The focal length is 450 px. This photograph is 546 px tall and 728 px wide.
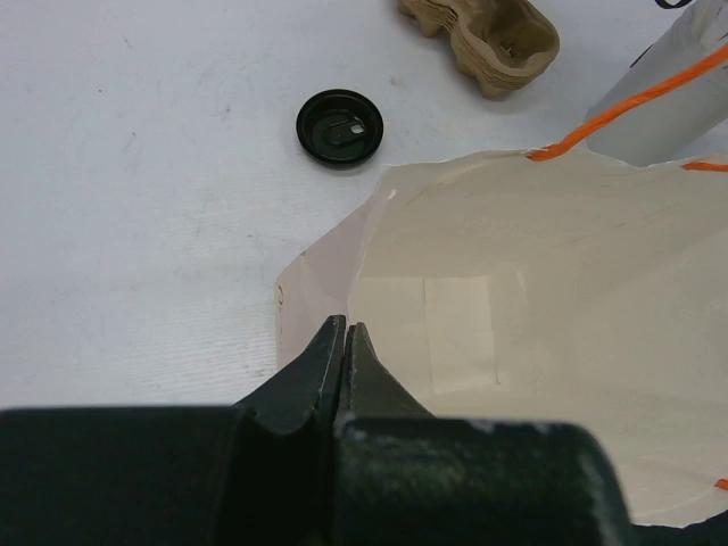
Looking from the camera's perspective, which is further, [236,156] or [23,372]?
[236,156]

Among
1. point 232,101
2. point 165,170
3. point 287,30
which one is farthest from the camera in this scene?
point 287,30

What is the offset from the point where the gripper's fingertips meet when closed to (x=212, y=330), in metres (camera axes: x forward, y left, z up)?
(0.249, 0.128, -0.030)

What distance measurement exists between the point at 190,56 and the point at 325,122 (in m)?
0.167

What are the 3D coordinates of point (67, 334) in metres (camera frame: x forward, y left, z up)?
(0.377, 0.251, -0.048)

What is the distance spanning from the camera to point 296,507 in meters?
0.060

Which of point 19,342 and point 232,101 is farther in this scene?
point 232,101

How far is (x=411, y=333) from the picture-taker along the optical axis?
39.2 centimetres

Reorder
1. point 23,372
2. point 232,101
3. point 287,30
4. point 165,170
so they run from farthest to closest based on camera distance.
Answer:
point 287,30
point 232,101
point 165,170
point 23,372

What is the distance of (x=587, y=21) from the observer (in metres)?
0.600

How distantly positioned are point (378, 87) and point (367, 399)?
49.2cm

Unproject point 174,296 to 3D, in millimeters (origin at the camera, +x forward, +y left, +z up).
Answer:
(402, 169, -16)

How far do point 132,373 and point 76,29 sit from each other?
377mm

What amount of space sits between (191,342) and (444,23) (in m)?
0.446

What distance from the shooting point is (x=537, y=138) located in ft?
1.721

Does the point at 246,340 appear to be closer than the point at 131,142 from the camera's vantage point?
Yes

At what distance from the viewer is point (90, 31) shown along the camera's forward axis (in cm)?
47.4

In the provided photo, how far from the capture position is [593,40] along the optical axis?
0.590 meters

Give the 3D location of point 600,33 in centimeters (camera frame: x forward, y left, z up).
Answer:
(59.7, -32.2, 33.0)

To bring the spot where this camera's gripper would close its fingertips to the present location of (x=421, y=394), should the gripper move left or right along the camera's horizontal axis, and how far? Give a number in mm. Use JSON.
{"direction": "right", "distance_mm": 56}

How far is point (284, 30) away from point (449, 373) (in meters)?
0.425

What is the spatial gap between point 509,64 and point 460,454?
1.798 feet

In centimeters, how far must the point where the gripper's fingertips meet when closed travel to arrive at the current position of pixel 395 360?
24.5

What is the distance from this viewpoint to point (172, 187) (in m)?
0.435

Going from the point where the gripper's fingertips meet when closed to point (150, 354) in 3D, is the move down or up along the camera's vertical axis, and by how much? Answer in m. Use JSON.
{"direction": "down", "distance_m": 0.049}

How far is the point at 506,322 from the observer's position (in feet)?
1.298

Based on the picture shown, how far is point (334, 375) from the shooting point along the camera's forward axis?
0.095 metres
